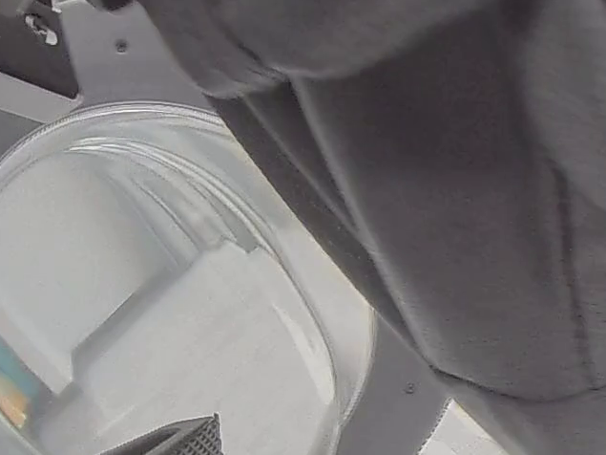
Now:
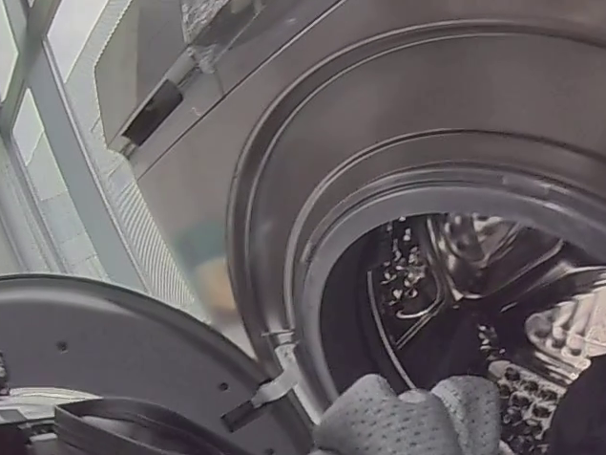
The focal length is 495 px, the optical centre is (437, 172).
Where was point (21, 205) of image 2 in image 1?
hidden
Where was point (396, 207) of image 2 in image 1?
out of view
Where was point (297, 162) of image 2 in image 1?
out of view
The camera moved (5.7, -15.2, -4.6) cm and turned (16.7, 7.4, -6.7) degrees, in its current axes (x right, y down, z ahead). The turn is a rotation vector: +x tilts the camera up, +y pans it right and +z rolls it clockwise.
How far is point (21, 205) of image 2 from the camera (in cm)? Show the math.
Match in image 1: hidden, so can't triangulate
Estimated depth ≈ 289.5 cm
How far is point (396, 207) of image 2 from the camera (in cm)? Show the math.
Match in image 1: out of view, so can't triangulate
Estimated depth ≈ 25.7 cm
